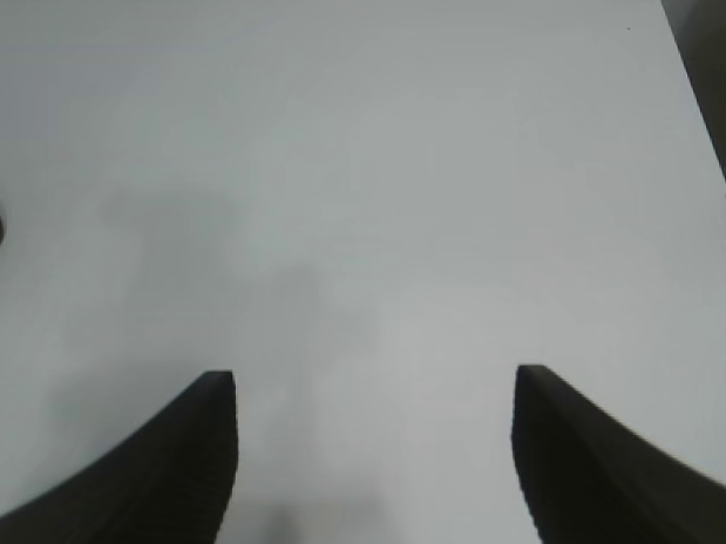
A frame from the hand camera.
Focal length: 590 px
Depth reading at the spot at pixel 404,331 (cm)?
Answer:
38.0
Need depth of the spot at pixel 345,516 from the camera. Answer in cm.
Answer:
32.7
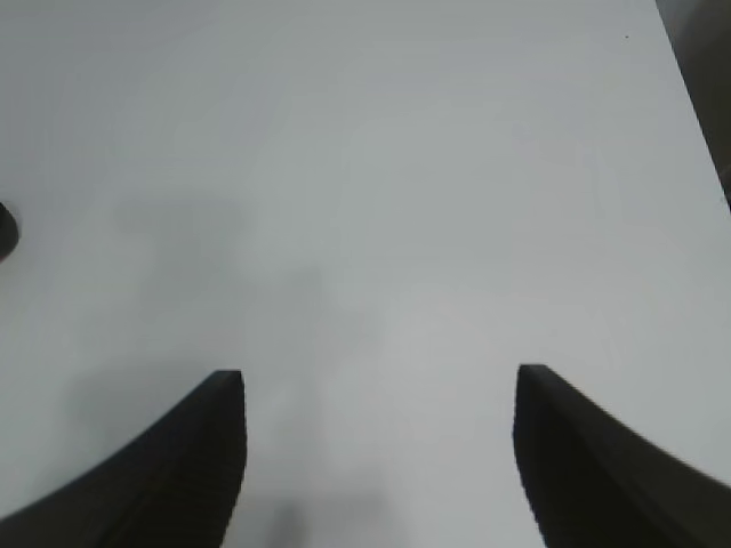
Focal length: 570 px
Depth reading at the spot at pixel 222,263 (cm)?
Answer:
40.7
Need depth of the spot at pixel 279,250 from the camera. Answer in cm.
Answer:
41.1
